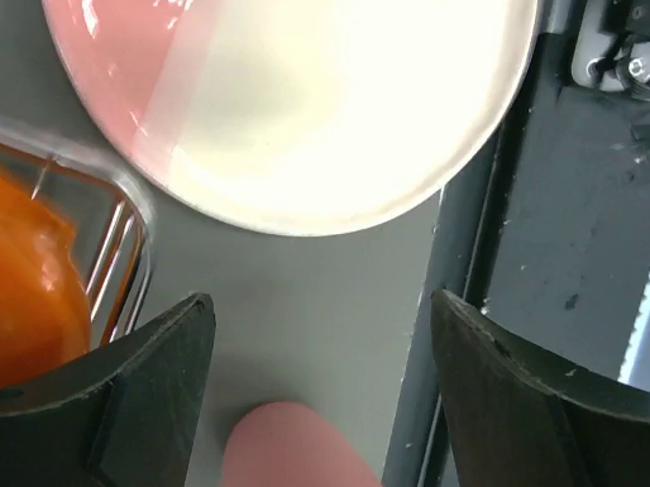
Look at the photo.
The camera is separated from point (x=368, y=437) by 28.0 centimeters.
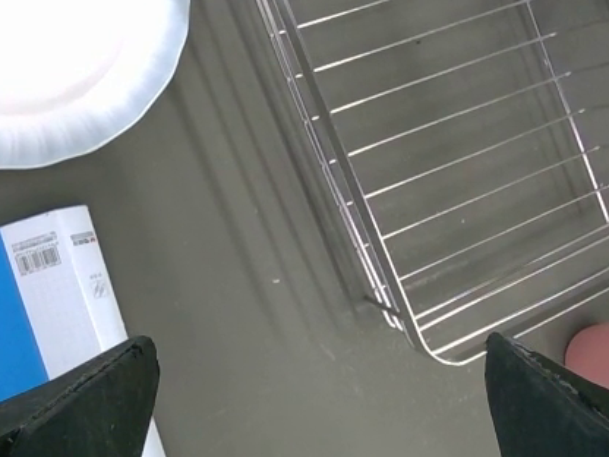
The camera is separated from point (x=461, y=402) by 40.9 centimeters.
